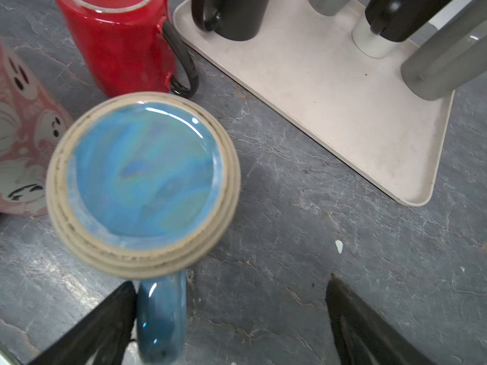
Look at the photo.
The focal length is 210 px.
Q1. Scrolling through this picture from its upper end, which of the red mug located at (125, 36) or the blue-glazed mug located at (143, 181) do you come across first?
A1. The red mug.

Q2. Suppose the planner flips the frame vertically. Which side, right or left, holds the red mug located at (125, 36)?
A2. Left.

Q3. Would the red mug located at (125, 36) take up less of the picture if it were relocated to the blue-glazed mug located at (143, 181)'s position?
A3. No.

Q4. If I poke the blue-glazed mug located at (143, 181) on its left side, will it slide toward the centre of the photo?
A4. Yes.

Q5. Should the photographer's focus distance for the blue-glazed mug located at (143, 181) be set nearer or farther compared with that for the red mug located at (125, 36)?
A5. Nearer.

